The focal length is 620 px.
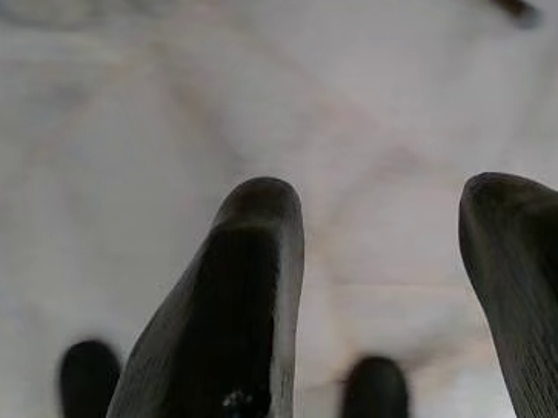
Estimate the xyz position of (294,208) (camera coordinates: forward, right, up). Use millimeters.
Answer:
(94, 2, 0)

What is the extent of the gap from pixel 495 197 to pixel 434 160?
57.1 centimetres

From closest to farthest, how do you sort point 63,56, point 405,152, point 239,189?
point 239,189, point 405,152, point 63,56

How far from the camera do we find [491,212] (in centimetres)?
8.6

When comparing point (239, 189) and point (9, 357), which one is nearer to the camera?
point (239, 189)

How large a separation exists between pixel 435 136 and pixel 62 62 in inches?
18.59

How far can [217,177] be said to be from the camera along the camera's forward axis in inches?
27.16

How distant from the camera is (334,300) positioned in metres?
0.635

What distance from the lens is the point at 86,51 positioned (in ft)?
2.535

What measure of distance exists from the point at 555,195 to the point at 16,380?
0.691 meters

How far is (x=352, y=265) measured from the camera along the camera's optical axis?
2.089 feet

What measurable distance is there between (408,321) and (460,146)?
19.0 cm

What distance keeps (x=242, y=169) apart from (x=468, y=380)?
317 millimetres

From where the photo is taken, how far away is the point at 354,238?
25.20 inches

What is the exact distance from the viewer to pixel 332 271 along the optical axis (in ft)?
2.097

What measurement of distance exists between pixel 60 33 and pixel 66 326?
0.366m

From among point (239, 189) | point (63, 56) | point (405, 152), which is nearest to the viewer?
point (239, 189)

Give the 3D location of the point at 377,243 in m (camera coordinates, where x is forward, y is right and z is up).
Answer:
(0.635, 0.100, -0.035)

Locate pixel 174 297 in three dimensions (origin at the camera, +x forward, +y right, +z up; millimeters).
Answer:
(70, -12, -10)

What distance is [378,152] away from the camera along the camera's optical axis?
25.71 inches

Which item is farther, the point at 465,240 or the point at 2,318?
the point at 2,318

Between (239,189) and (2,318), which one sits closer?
(239,189)

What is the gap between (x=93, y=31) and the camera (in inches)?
30.46
